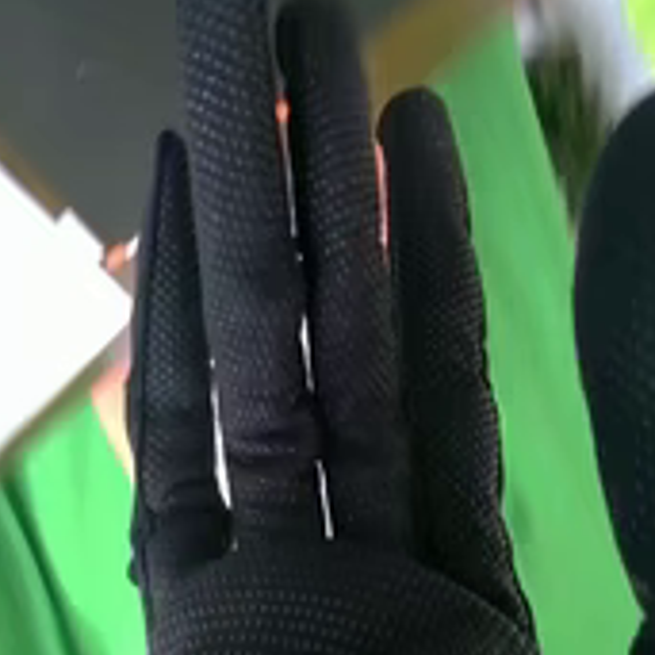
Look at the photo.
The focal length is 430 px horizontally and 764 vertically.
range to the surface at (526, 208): 135.2cm
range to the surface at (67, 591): 120.5cm
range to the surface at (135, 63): 18.4cm
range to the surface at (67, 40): 15.9cm
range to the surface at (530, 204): 135.3cm
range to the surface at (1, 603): 117.1cm
